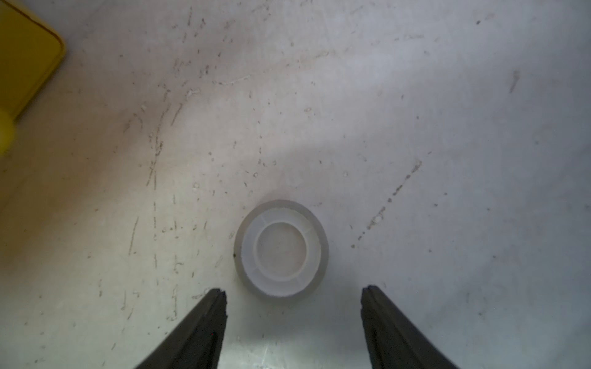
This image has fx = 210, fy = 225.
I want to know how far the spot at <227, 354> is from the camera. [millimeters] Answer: about 107 mm
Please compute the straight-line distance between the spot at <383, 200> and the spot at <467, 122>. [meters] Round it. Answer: about 0.06 m
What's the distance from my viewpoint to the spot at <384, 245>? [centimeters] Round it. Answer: about 11 cm
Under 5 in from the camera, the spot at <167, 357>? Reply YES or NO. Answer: YES
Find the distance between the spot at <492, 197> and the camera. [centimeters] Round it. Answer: about 10 cm
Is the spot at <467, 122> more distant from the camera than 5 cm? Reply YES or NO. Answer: YES
